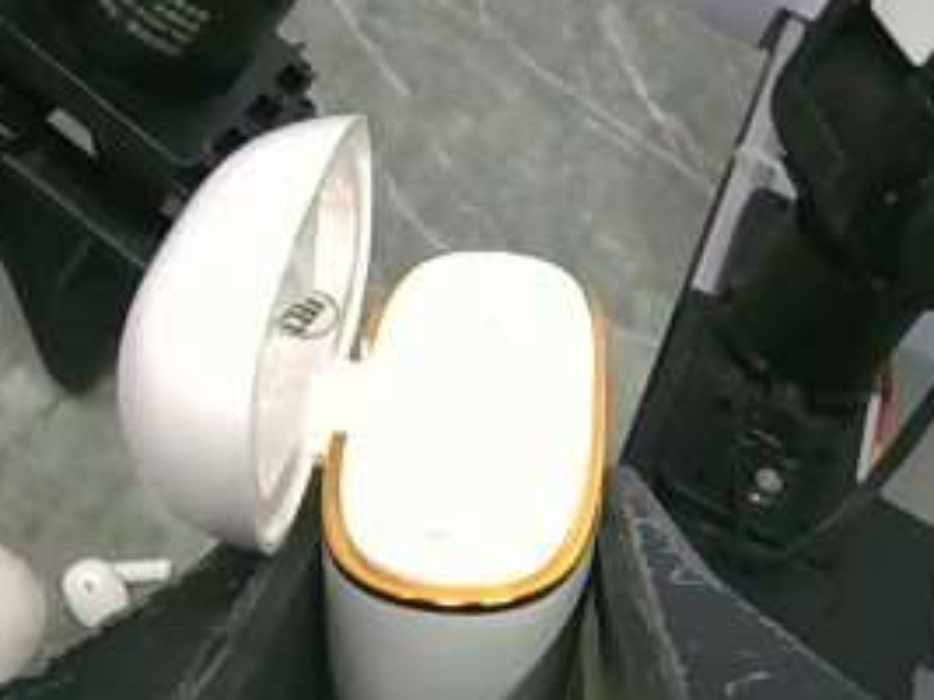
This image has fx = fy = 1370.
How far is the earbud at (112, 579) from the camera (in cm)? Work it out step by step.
Actual span ≈ 2.5 cm
Edges: (67, 607), (145, 560)
Apparent span = √((145 − 67)² + (607 − 560)²) = 91 px
Depth = focal length × actual span ÷ apparent span = 1370 × 2.5 ÷ 91 = 37.6 cm
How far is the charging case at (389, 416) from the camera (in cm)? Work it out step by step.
Actual span ≈ 4.9 cm
Edges: (200, 187), (572, 638)
Apparent span = √((572 − 200)² + (638 − 187)²) = 585 px
Depth = focal length × actual span ÷ apparent span = 1370 × 4.9 ÷ 585 = 11.5 cm
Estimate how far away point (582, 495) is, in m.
0.11
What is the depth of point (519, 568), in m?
0.11
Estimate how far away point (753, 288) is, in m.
0.51
